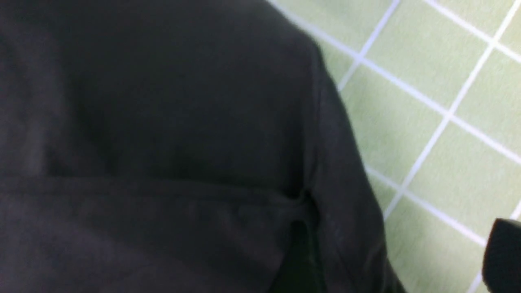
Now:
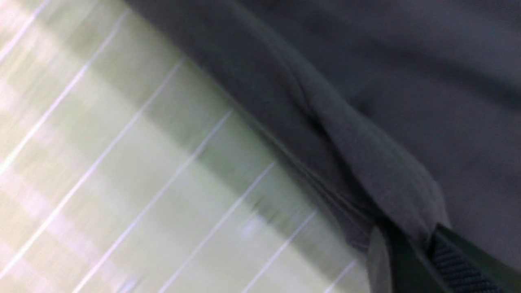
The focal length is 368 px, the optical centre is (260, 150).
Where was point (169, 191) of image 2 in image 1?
out of view
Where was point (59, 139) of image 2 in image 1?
out of view
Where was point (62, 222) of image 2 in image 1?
out of view
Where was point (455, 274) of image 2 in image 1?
on the gripper
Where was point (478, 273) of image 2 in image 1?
on the gripper
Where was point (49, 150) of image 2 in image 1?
out of view
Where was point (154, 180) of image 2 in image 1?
out of view
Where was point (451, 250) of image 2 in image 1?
on the gripper
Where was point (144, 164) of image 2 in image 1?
out of view
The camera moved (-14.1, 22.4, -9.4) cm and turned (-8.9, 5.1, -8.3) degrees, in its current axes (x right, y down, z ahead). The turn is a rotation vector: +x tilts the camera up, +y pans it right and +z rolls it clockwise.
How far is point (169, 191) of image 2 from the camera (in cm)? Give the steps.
Same point in image 1: out of view, so can't triangulate
Estimated depth ≈ 27.2 cm
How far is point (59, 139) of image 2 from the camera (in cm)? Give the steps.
Same point in image 1: out of view, so can't triangulate
Estimated depth ≈ 26.7 cm
